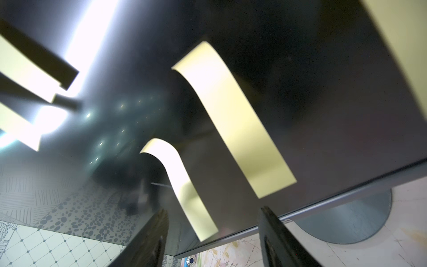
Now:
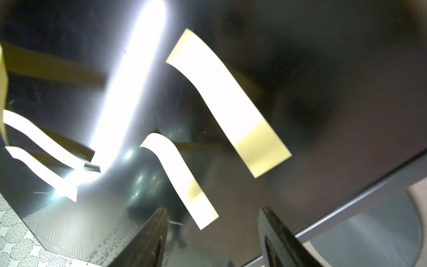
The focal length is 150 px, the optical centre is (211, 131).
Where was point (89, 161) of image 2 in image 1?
[65, 90]
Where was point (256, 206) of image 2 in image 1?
hidden
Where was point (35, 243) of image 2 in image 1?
out of view
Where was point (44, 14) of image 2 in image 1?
out of view
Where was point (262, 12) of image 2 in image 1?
out of view
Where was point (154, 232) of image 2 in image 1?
on the gripper
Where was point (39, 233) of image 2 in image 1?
out of view
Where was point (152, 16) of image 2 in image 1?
out of view
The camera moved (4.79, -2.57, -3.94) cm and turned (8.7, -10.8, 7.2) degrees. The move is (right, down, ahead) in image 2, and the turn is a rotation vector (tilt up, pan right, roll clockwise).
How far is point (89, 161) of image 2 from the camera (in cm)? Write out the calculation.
In image 1: (65, 90)
Lens distortion: small
Corrected for the turn = (65, 90) rotated by (-8.7, 10.8, -7.2) degrees = (112, 132)
Shift in y = 132 - 161 = -29 px
Pixels from centre = 132 - 131 = 1 px
Depth = (focal length · move down - pixels from centre · move ahead) / shift = (150 · (-2.57) - 1 · (-3.94)) / (-29) = (-385.5 - (-3.94)) / (-29) = -381.56 / (-29) = 13.2 cm
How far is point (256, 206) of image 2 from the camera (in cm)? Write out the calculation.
In image 1: hidden, so can't triangulate
Estimated depth ≈ 14.2 cm
